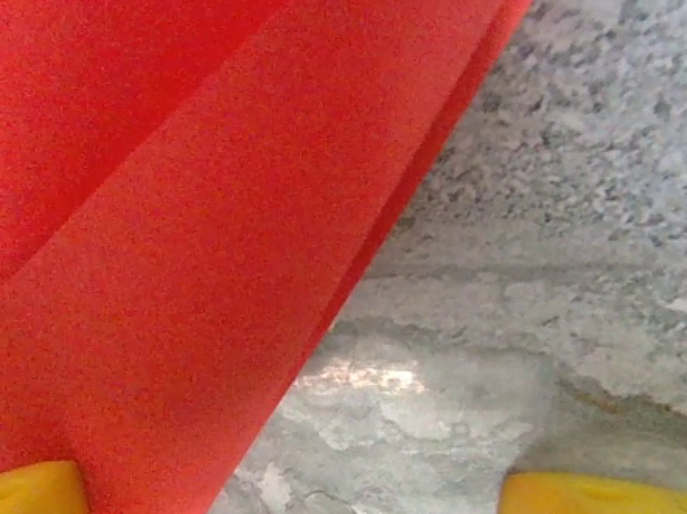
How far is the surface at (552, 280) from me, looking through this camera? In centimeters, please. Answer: Approx. 7.8 centimeters.
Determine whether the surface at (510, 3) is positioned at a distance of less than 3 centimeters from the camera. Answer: No.
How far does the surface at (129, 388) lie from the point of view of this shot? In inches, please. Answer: Approx. 3.5 inches.
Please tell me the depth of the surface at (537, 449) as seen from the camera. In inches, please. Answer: Approx. 3.5 inches.
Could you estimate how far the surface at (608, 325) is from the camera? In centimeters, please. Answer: Approx. 7.9 centimeters.
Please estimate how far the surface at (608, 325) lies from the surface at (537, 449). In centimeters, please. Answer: Approx. 2.2 centimeters.
